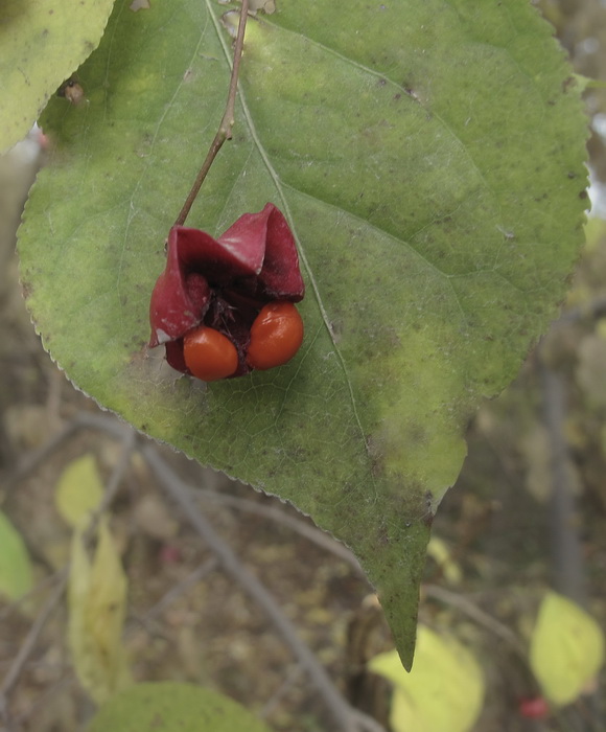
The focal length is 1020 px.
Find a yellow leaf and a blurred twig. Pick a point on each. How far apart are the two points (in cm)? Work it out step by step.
Yellow leaf: pixel (97, 616), depth: about 21.8 cm
Blurred twig: pixel (260, 597), depth: about 24.9 cm
Gap in the image plane: about 3.4 cm
Depth gap = 24.9 - 21.8 = 3.1 cm
Distance = sqrt(gap in the image plane^2 + depth gap^2) = sqrt(3.4^2 + 3.1^2) = 4.6 cm
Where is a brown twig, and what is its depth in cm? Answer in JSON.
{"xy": [285, 522], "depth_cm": 26.2}
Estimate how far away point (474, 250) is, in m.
0.15
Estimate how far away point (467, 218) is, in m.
0.15
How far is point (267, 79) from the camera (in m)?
0.15
